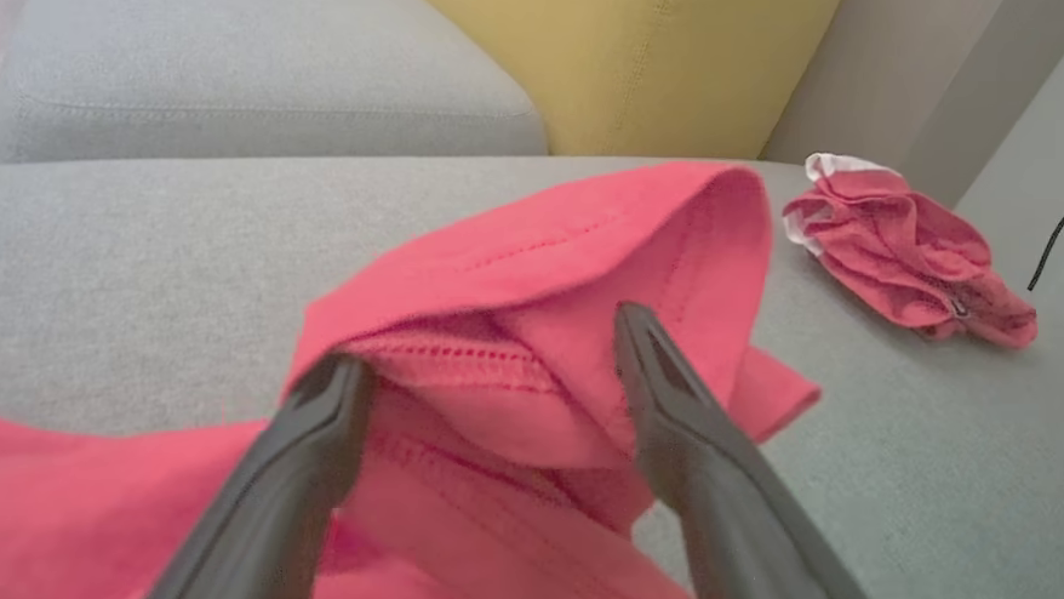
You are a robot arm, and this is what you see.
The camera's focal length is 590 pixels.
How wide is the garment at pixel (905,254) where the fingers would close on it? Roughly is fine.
79 millimetres.

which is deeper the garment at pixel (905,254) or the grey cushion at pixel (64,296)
The garment.

